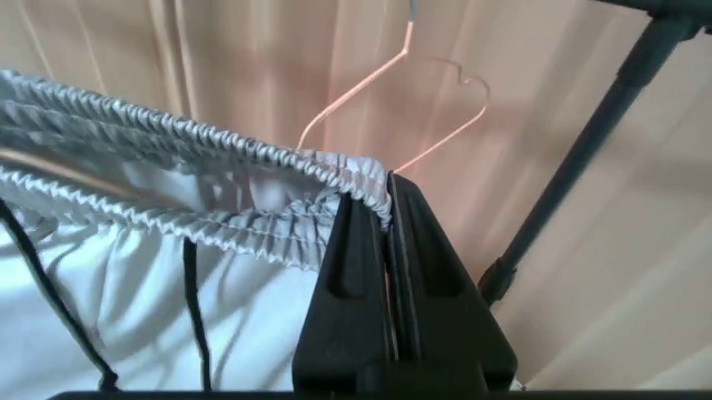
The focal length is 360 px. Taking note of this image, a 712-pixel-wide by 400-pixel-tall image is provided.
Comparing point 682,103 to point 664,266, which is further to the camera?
point 664,266

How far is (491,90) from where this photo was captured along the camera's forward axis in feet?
1.640

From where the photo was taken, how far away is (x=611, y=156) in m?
0.528

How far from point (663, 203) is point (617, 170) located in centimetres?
10.1

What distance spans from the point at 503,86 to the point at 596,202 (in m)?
0.264

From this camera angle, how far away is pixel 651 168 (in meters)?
0.526

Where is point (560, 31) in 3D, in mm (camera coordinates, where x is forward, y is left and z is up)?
(436, -250, 208)

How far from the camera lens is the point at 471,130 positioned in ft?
1.796

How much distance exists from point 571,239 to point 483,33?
0.405m

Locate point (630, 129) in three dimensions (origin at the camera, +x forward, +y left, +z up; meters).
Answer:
(0.497, -0.382, 0.101)

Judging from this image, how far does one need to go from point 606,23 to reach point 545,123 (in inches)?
5.46

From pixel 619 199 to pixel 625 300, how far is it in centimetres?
27.1

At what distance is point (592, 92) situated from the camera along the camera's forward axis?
0.475 metres

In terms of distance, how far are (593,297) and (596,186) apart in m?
0.289

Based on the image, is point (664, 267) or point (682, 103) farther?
point (664, 267)

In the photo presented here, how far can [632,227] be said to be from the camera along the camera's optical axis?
59.8 centimetres

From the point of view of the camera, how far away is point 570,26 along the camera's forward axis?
0.430m

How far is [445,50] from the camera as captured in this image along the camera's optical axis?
47.6cm

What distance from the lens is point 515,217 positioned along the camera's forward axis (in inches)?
25.10

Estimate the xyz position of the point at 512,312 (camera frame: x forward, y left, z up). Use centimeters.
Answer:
(81.8, -35.7, -25.2)

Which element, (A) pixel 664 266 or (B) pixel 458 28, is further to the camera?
(A) pixel 664 266
